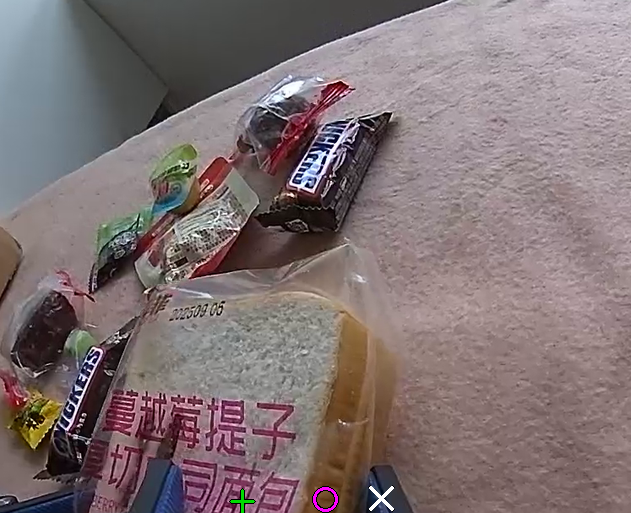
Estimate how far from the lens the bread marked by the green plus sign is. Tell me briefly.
The camera is 10.1 cm from the bread marked by the green plus sign.
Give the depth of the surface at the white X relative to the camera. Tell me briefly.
Approximately 9.6 cm.
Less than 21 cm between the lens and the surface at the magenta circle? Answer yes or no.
yes
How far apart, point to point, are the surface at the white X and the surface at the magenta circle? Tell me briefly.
About 1.1 cm apart.
